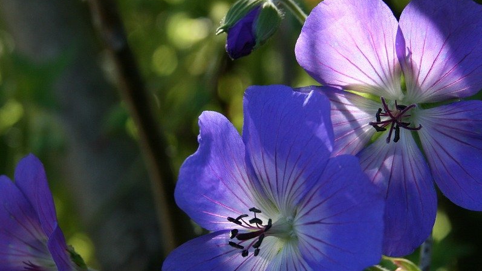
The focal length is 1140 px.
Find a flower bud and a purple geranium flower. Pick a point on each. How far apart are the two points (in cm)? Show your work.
Flower bud: pixel (249, 25), depth ≈ 21.0 cm
Purple geranium flower: pixel (272, 230), depth ≈ 20.4 cm
Gap across the image ≈ 3.7 cm
Depth gap = 21.0 − 20.4 = 0.6 cm
Straight-line distance = √(gap across the image² + depth gap²) = √(3.7² + 0.6²) = 3.7 cm
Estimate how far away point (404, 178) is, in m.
0.198
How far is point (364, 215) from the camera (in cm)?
18.0
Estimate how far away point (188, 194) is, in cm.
19.9
